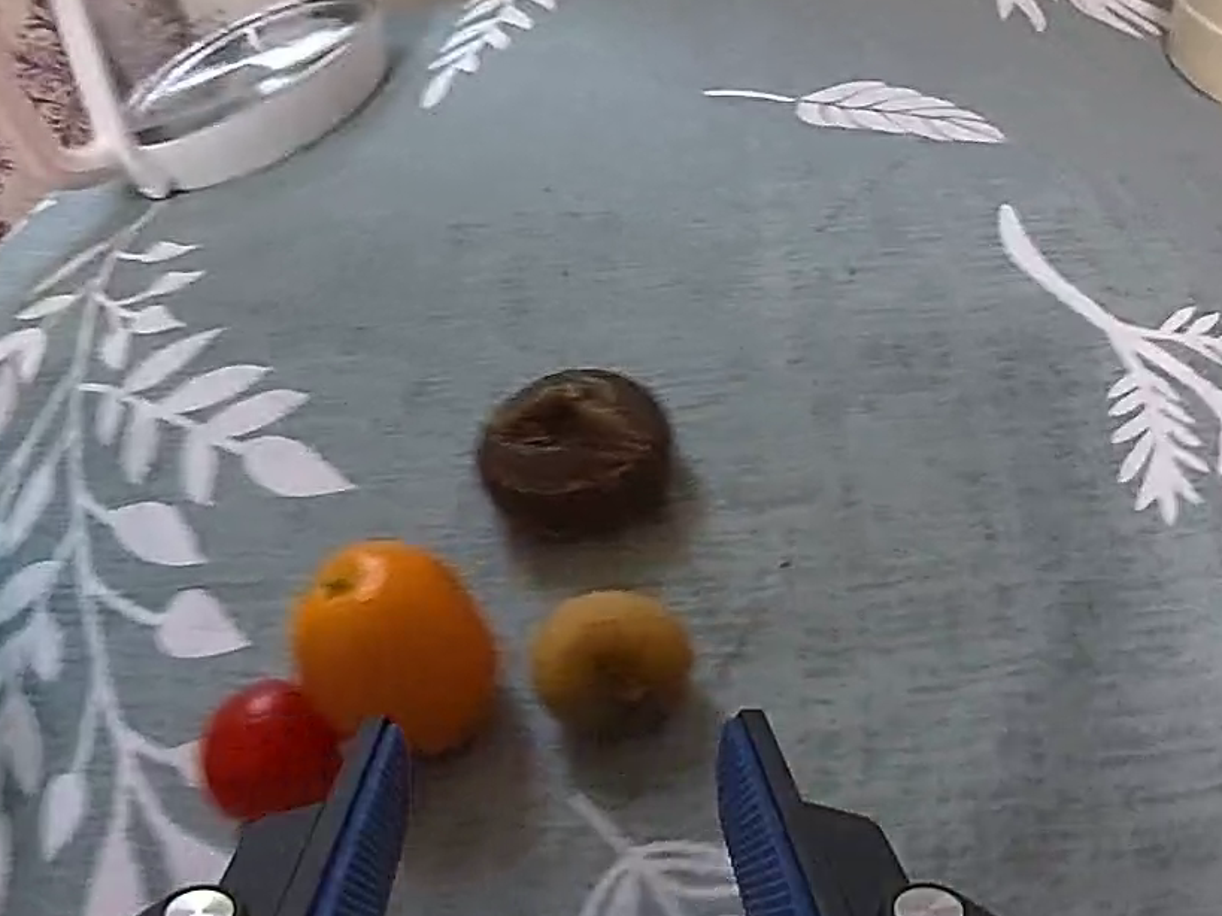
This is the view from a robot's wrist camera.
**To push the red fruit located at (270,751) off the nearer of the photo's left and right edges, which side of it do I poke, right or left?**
right

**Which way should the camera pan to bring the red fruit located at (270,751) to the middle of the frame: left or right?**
left

